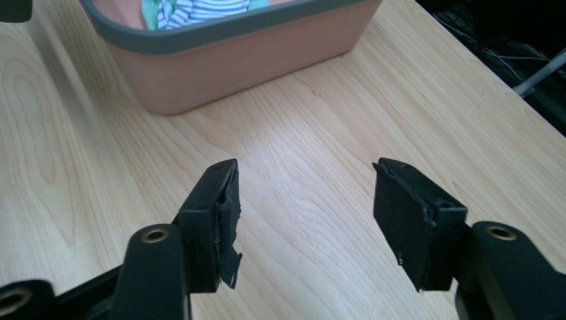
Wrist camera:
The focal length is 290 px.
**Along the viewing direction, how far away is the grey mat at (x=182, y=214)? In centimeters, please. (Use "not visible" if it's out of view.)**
not visible

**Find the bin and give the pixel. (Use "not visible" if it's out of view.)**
(x=247, y=54)

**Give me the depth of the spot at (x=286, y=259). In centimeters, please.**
20.8 cm

